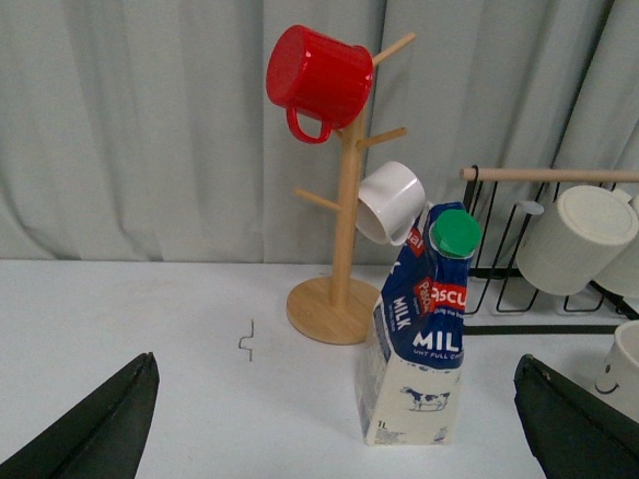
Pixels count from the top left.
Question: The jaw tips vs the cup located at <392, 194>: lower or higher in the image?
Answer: Lower.

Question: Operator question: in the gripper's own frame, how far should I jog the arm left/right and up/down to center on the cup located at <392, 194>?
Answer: 10.0 cm right; 9.5 cm down.

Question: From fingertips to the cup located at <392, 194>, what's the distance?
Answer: 38.3 cm.

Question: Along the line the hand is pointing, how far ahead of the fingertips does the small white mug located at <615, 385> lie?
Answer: 19.0 cm.

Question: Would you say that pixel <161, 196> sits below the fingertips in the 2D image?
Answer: No.

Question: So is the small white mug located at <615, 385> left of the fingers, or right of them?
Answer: Right.

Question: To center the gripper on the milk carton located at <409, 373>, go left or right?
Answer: Right.

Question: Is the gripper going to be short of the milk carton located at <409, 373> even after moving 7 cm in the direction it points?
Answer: Yes.

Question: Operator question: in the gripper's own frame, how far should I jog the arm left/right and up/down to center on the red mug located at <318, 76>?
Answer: 1.5 cm right; 2.8 cm up.

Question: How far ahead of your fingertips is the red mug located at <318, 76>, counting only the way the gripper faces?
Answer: 29.2 cm.

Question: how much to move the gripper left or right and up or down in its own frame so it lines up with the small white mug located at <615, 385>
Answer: 26.9 cm right; 20.3 cm down.

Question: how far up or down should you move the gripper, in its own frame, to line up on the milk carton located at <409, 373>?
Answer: 15.3 cm down.

